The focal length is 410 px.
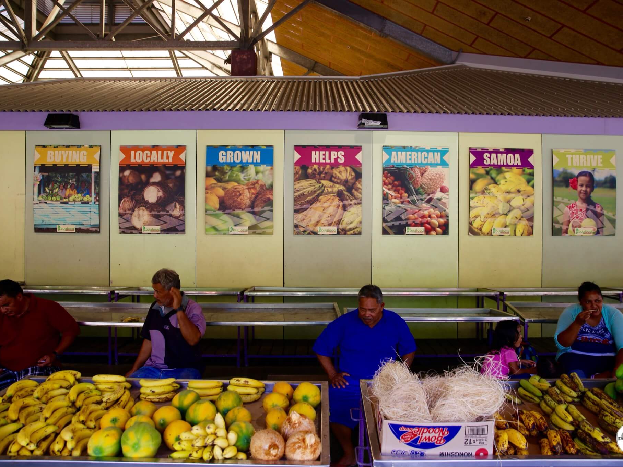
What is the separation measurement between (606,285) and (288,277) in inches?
193

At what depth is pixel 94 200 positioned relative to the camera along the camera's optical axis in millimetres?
6261

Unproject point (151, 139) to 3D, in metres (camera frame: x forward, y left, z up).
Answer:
(6.25, 2.43, 1.44)

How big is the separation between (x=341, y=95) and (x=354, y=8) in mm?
2921

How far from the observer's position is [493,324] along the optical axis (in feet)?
19.9

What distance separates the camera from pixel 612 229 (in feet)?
20.1

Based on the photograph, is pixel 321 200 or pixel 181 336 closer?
pixel 181 336

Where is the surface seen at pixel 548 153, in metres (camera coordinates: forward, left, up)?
(6.14, -3.63, 1.23)

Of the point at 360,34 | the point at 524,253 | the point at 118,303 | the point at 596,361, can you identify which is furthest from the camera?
the point at 360,34

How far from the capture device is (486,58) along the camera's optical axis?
7.83m

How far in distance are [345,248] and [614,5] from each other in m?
5.20

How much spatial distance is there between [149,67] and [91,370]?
1615 cm

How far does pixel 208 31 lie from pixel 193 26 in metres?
7.44

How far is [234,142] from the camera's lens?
6225 millimetres

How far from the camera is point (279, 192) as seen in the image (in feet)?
20.3

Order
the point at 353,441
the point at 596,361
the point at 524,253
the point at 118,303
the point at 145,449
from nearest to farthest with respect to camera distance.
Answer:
the point at 145,449
the point at 353,441
the point at 596,361
the point at 118,303
the point at 524,253

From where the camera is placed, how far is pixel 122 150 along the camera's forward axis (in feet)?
20.5

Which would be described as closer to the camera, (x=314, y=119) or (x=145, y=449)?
(x=145, y=449)

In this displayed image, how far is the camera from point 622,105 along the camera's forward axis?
599 cm

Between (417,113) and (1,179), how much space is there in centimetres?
639

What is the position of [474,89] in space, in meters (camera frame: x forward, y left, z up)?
(6.61, -2.68, 2.37)

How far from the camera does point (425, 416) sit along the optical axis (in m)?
1.85

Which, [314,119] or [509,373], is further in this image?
[314,119]
